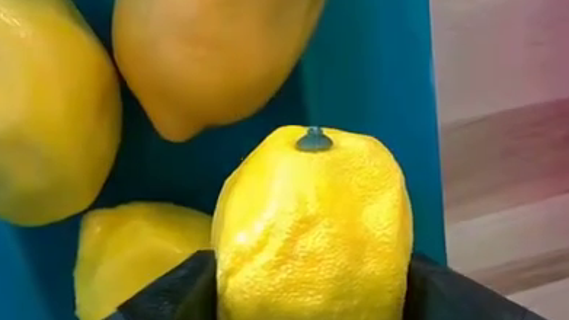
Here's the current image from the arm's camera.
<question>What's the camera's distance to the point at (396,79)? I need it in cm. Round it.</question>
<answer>18 centimetres</answer>
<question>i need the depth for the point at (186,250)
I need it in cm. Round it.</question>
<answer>12 centimetres</answer>
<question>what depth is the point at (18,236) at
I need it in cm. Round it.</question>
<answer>15 centimetres</answer>
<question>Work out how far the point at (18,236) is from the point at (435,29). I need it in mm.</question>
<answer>163 millimetres</answer>
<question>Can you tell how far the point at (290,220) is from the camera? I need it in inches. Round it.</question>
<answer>3 inches</answer>
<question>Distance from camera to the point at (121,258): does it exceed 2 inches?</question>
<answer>Yes</answer>
